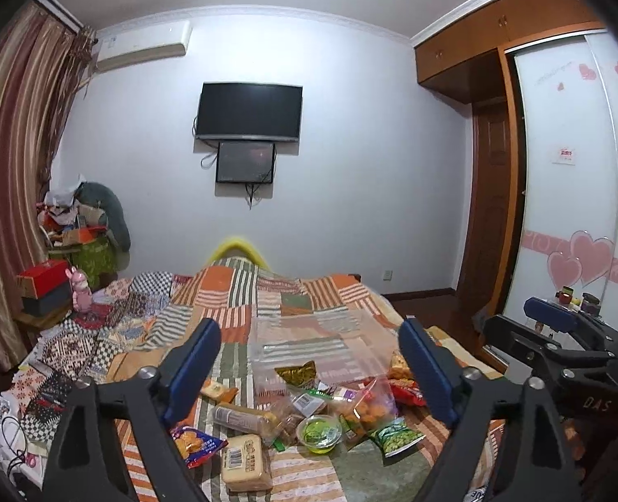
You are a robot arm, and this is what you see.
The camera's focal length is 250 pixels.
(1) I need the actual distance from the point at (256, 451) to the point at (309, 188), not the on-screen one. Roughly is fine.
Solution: 1.7 m
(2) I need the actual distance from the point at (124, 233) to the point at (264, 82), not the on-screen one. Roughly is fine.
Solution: 1.5 m
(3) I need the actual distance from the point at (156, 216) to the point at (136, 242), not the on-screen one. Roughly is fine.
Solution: 0.3 m
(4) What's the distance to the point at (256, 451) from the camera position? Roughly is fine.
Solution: 0.2 m
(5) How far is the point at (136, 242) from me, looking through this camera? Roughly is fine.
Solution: 1.6 m
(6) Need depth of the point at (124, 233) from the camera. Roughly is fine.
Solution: 1.5 m
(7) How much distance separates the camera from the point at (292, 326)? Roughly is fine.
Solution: 0.7 m
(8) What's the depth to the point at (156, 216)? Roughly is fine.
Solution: 1.6 m
